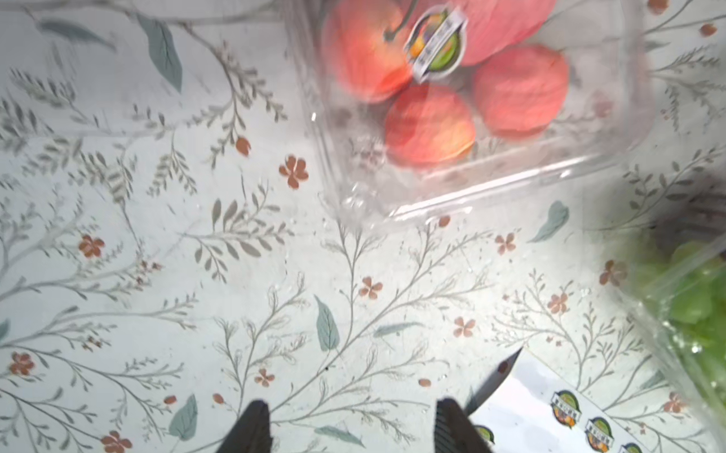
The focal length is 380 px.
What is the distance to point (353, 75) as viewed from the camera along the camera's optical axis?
16.4cm

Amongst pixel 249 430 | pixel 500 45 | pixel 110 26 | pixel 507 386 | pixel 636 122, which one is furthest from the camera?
pixel 507 386

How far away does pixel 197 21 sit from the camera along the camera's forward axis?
0.628 ft

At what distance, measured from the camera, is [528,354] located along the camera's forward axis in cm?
24.4

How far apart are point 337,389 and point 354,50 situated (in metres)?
0.189

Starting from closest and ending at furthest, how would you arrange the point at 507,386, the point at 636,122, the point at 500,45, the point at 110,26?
the point at 500,45
the point at 110,26
the point at 636,122
the point at 507,386

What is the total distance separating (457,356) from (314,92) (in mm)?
173

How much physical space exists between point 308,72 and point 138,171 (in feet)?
0.362

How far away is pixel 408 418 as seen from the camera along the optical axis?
9.98 inches

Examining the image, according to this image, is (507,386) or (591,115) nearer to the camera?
(591,115)

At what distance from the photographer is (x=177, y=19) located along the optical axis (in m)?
0.191

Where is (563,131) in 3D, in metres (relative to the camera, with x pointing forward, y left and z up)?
(0.213, -0.111, 0.050)

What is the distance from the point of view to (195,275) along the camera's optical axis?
8.88 inches

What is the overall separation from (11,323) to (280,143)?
7.84 inches

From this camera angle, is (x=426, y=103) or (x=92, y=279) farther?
(x=92, y=279)

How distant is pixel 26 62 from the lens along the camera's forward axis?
194 mm

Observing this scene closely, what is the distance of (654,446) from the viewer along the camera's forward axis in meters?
0.264

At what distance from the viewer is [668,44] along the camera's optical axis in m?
0.204

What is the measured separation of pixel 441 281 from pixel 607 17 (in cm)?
16.1

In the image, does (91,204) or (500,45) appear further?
(91,204)

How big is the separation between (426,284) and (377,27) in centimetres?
13.9

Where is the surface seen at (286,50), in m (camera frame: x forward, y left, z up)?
(0.197, 0.041, 0.089)

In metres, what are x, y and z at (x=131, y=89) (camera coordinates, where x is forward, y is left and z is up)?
(0.199, 0.127, 0.071)
